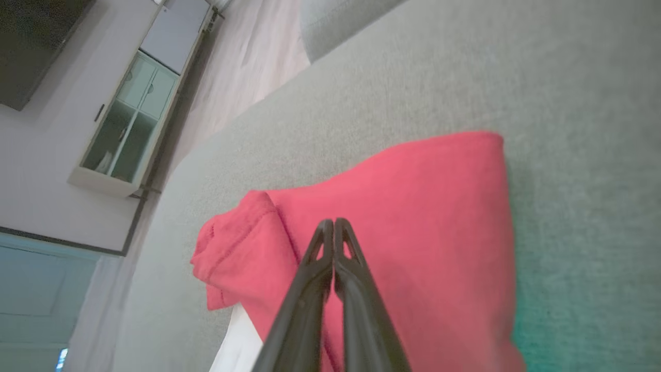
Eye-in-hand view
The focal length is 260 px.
Tell me how far into the scene pixel (x=216, y=312) sits, measured from the camera. Reply in plain English.
23.8 cm.
Tell me the distance from the viewpoint to pixel (x=359, y=211). Reply in plain English.
Its depth is about 12.3 cm.
Which of the two, pixel (x=349, y=55) or pixel (x=362, y=314), is further from the camera? Reply in plain English.
Pixel (x=349, y=55).
Which of pixel (x=361, y=86) and pixel (x=319, y=53) is at the front, depth-wise? Reply in plain English.
Pretty sure it's pixel (x=361, y=86).
Is pixel (x=257, y=277) out past 9 cm from the camera? Answer yes or no.
yes
Pixel (x=216, y=312) from pixel (x=362, y=314), distance? Reply in plain English.
Roughly 22.5 cm in a straight line.
